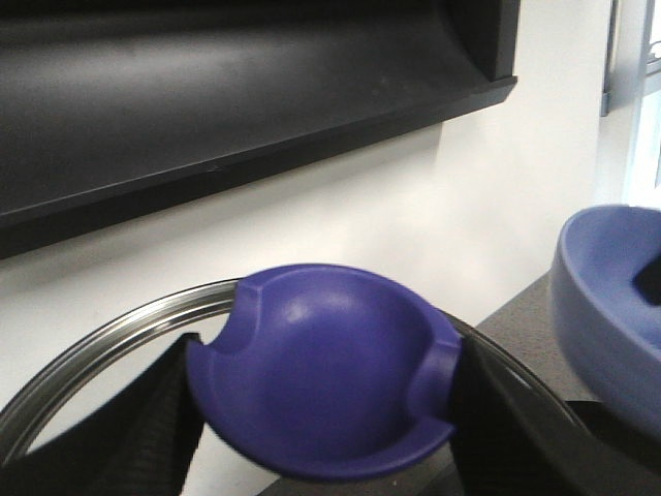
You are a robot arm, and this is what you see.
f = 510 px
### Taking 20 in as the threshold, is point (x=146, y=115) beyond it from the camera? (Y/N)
N

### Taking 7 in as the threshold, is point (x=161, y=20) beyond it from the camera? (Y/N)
Y

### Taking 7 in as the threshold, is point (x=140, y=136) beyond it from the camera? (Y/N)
Y

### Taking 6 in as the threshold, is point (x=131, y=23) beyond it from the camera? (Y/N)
Y

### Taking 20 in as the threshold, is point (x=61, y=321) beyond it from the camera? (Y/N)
N

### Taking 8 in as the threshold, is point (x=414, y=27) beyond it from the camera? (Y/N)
Y

